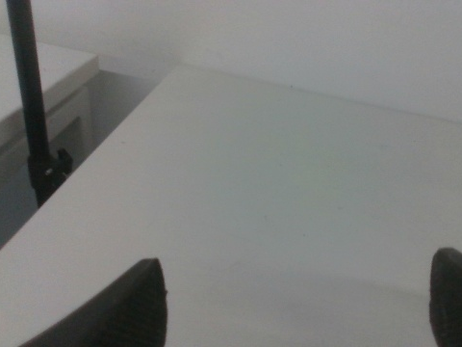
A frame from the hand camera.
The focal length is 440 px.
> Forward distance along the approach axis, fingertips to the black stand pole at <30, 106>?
28.1 cm
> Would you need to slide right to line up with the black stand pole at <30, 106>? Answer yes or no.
no
